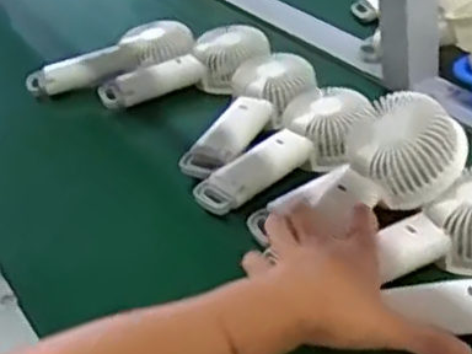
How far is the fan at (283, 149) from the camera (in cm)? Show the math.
Edges: (218, 215), (359, 92)
Real size: about 16.1 cm
Size in pixels = sqrt((359 - 218)^2 + (215 - 92)^2) = 187 px
Focal length: about 840 px
Distance = focal length * real size / size in pixels = 840 * 16.1 / 187 = 72.3 cm
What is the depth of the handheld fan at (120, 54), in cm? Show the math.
Edges: (27, 88), (190, 30)
Real size: about 18.9 cm
Size in pixels = sqrt((190 - 27)^2 + (88 - 30)^2) = 173 px
Distance = focal length * real size / size in pixels = 840 * 18.9 / 173 = 91.8 cm
